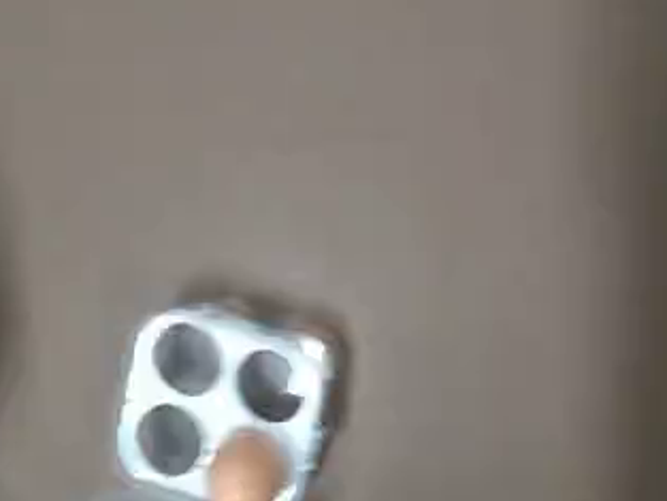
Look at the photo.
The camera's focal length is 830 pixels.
Estimate the camera's range to the point at [395, 444]. In centimetres, please. -> 45.0
How far back from the lens is the point at [593, 141], in centimetres? -> 40.8
Less than 20 cm from the camera: is that where the point at [414, 165] is? -> no
Give the depth of the point at [286, 109] relative to the camera. In centimetres, please. -> 44.2
